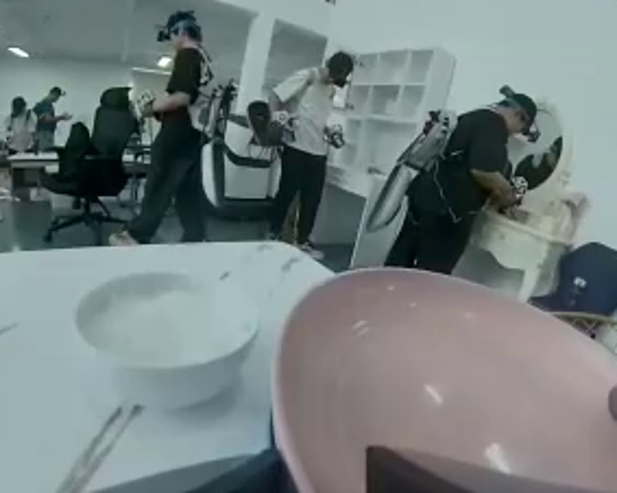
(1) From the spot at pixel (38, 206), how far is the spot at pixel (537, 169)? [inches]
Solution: The distance is about 169.9 inches.
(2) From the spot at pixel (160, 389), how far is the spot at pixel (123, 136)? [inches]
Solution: The distance is about 105.5 inches.
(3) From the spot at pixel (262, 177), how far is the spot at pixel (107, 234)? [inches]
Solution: The distance is about 65.4 inches.
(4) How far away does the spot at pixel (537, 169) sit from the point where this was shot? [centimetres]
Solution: About 191.0 centimetres from the camera.
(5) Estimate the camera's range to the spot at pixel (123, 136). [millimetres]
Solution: Depth: 2280 millimetres.
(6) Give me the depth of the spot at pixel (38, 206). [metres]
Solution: About 2.843 metres.
